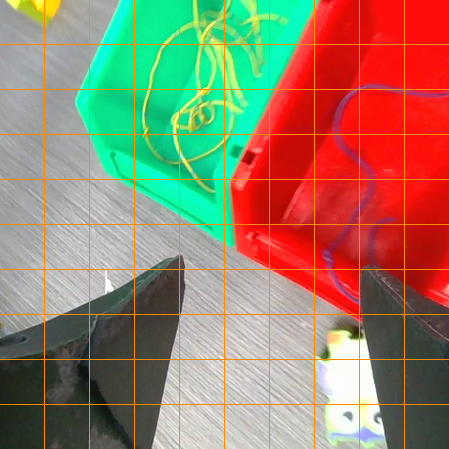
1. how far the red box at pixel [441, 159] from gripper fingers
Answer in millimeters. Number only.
156
